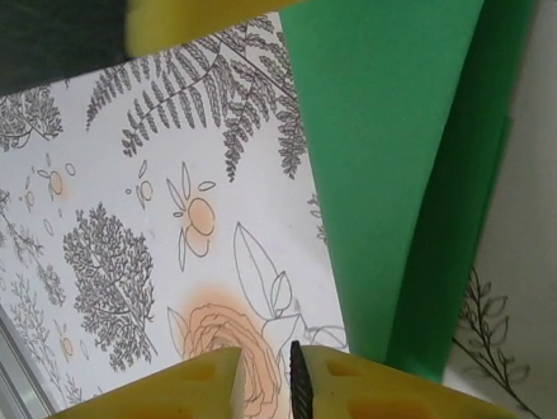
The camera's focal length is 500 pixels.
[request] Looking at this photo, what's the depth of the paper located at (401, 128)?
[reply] Roughly 88 mm
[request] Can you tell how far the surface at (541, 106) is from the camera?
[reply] Roughly 79 mm
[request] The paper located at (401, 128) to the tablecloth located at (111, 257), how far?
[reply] Roughly 121 mm
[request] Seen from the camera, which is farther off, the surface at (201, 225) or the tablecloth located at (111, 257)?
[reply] The tablecloth located at (111, 257)
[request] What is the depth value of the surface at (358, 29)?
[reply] Roughly 88 mm
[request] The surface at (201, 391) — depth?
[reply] Roughly 73 mm
